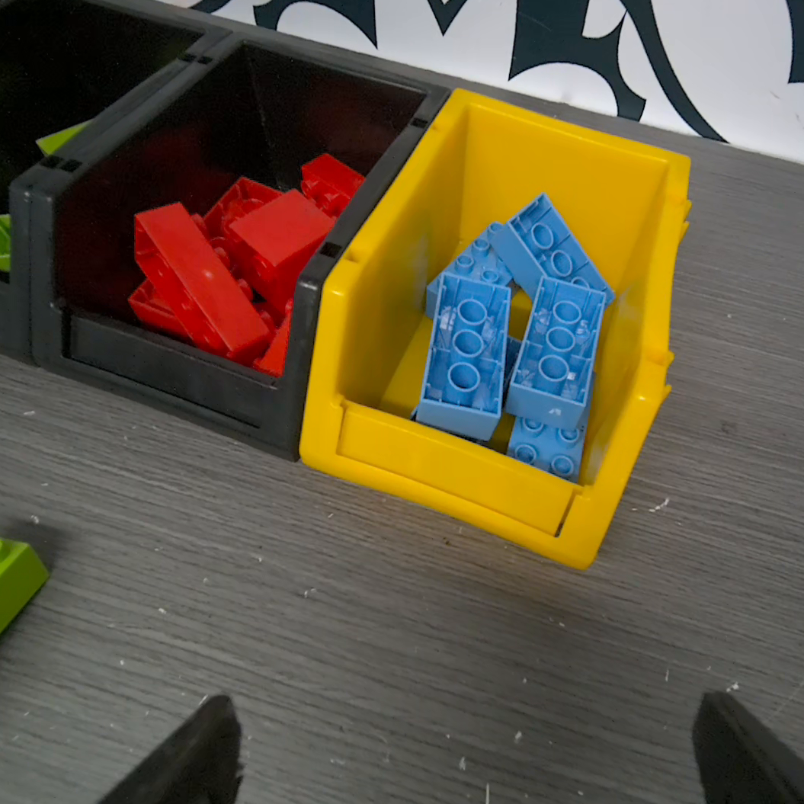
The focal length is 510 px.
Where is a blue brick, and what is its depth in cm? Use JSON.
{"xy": [537, 245], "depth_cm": 25.3}
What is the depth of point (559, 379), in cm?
21.3
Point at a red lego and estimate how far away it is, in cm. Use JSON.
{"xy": [329, 182], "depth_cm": 28.5}
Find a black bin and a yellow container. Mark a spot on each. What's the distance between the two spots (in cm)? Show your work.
Black bin: pixel (288, 100), depth ≈ 27.7 cm
Yellow container: pixel (497, 153), depth ≈ 25.9 cm
Offset in the image plane ≈ 11.8 cm
Depth offset = 27.7 − 25.9 = 1.8 cm
Total distance = √(offset in the image plane² + depth offset²) = √(11.8² + 1.8²) = 11.9 cm
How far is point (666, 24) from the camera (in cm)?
39.6
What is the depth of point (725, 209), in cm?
36.3
